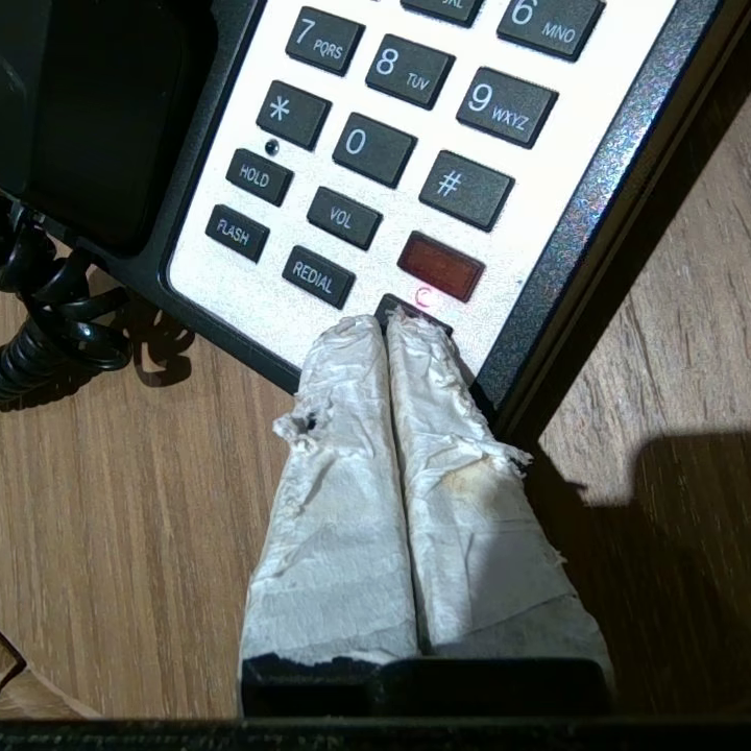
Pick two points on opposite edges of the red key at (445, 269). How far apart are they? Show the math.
True size ≈ 1.5 cm
Edges: (403, 248), (476, 284)
Size in pixels = √((476 − 403)² + (284 − 248)²) = 81 px
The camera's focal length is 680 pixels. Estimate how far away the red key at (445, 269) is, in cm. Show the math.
Depth = focal length × true size / size in pixels = 680 × 1.5 / 81 = 12.6 cm
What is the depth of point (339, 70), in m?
0.125
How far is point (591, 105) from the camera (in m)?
0.106
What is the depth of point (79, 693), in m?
0.190
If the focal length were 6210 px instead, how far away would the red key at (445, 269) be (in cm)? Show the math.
Depth = focal length × true size / size in pixels = 6210 × 1.5 / 81 = 115.0 cm
